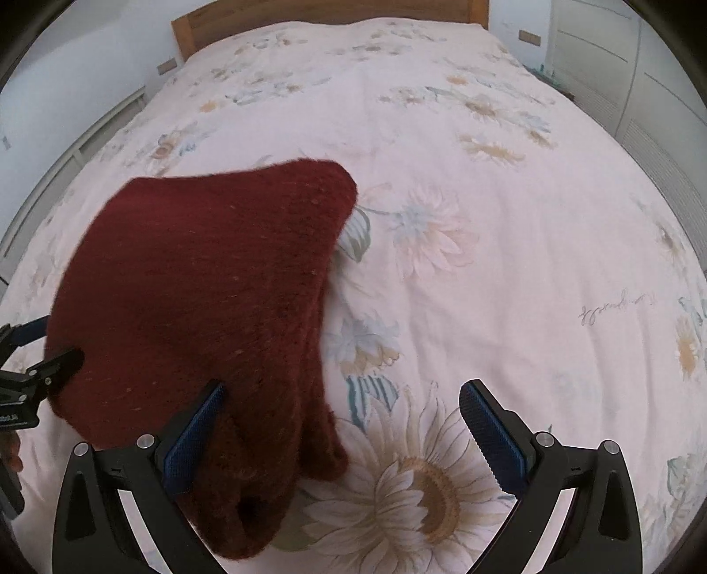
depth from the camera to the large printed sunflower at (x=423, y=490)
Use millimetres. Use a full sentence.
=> The camera sees the large printed sunflower at (x=423, y=490) at a depth of 123 mm.
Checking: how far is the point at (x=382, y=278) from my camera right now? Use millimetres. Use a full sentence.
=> The camera is separated from the point at (x=382, y=278) by 190 mm.
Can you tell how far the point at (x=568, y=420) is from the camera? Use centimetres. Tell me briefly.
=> The point at (x=568, y=420) is at a depth of 12.4 cm.
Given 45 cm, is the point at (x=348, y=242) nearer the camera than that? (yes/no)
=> Yes
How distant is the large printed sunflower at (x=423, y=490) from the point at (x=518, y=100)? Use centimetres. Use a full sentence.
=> The 3D distance between the point at (x=518, y=100) and the large printed sunflower at (x=423, y=490) comes to 64.8 cm.
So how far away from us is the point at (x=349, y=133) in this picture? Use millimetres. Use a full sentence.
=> From the viewpoint of this photo, the point at (x=349, y=133) is 289 mm away.
